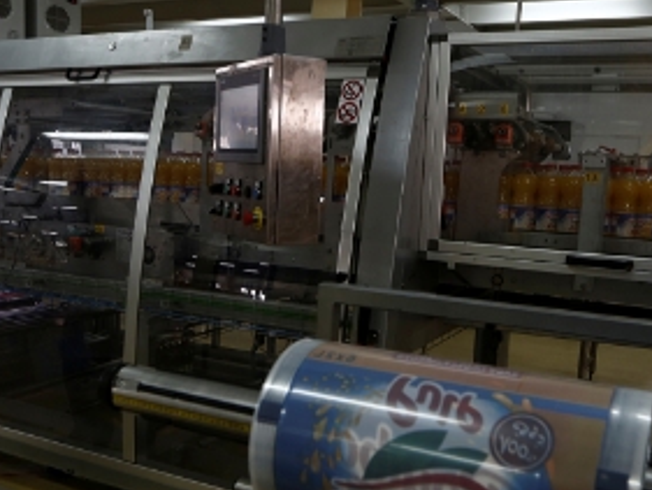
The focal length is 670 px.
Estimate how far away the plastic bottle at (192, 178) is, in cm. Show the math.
Opposite edges: (197, 153), (197, 202)
Physical size: about 24.1 cm
Size in the image = 202 - 153 = 49 px
Depth = focal length * physical size / size in the image = 670 * 24.1 / 49 = 329.5 cm
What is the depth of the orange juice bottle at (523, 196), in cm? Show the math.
Opposite edges: (525, 168), (521, 230)
Physical size: about 23.6 cm
Size in the image = sqrt((525 - 521)^2 + (230 - 168)^2) = 62 px
Depth = focal length * physical size / size in the image = 670 * 23.6 / 62 = 255.0 cm
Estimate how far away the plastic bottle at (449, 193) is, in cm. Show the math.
Opposite edges: (452, 161), (448, 237)
Physical size: about 32.0 cm
Size in the image = sqrt((452 - 448)^2 + (237 - 161)^2) = 76 px
Depth = focal length * physical size / size in the image = 670 * 32.0 / 76 = 282.1 cm
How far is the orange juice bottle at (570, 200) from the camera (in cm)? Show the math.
Opposite edges: (572, 168), (568, 233)
Physical size: about 23.6 cm
Size in the image = sqrt((572 - 568)^2 + (233 - 168)^2) = 65 px
Depth = focal length * physical size / size in the image = 670 * 23.6 / 65 = 243.3 cm
